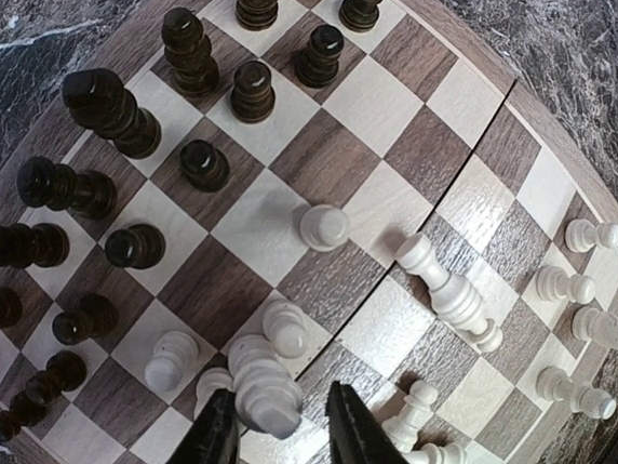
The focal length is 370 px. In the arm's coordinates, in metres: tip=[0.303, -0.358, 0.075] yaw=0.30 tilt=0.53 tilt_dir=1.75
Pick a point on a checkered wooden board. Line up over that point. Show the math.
Checkered wooden board: at (413, 145)
Where the gripper would land: (285, 402)
Offset right in the image ≈ 0.053 m
Offset up in the image ≈ 0.081 m
Image right, in the arm's axes = (cos(yaw), sin(yaw)) = (cos(0.30), sin(0.30)) = (0.955, 0.296)
Image up, in the arm's axes = (-sin(yaw), cos(yaw)) = (-0.296, 0.955)
Move = offset right × image right + offset up × image up = 0.053 × (0.955, 0.296) + 0.081 × (-0.296, 0.955) = (0.027, 0.093) m
Target = tip + move = (0.303, -0.358) + (0.027, 0.093) = (0.330, -0.265) m
Distance to move = √(0.027² + 0.093²) = 0.097 m
Lined up to begin with (within 0.02 m)? 0.097 ≥ 0.02, so no
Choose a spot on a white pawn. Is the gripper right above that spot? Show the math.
White pawn: at (324, 226)
Where the gripper would land: (285, 402)
Offset right in the image ≈ 0.012 m
Offset up in the image ≈ 0.050 m
Image right, in the arm's axes = (cos(yaw), sin(yaw)) = (cos(0.30), sin(0.30)) = (0.955, 0.296)
Image up, in the arm's axes = (-sin(yaw), cos(yaw)) = (-0.296, 0.955)
Move = offset right × image right + offset up × image up = 0.012 × (0.955, 0.296) + 0.050 × (-0.296, 0.955) = (-0.003, 0.051) m
Target = tip + move = (0.303, -0.358) + (-0.003, 0.051) = (0.300, -0.307) m
Distance to move = √((-0.003)² + 0.051²) = 0.051 m
Lined up (within 0.02 m)? 0.051 ≥ 0.02, so no
